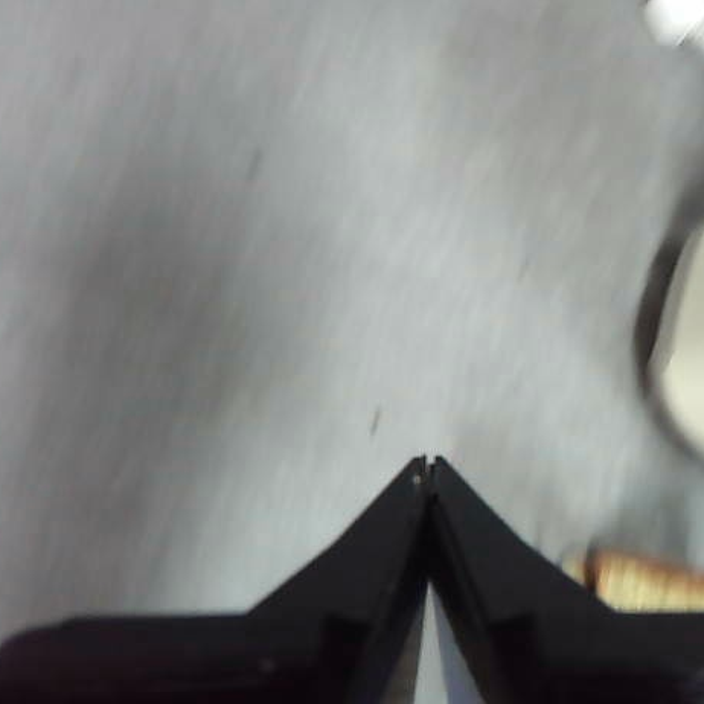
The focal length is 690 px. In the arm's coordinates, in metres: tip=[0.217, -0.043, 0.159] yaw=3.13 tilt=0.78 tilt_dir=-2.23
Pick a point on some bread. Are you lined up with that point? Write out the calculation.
Bread: at (631, 582)
Spot straight below the gripper: (221, 495)
Offset right in the picture ≈ 0.185 m
Offset up in the picture ≈ -0.039 m
Picture right, in the arm's axes = (cos(yaw), sin(yaw)) = (cos(3.13), sin(3.13)) = (-1.000, 0.012)
Picture up, in the arm's axes = (-sin(yaw), cos(yaw)) = (-0.012, -1.000)
Move = offset right × picture right + offset up × picture up = 0.185 × (-1.000, 0.012) + (-0.039) × (-0.012, -1.000) = (-0.185, 0.041) m
Target = tip + move = (0.217, -0.043) + (-0.185, 0.041) = (0.032, -0.002) m
Length of the move = √((-0.185)² + 0.041²) = 0.189 m
Lined up (within 0.02 m)? 0.189 ≥ 0.02, so no
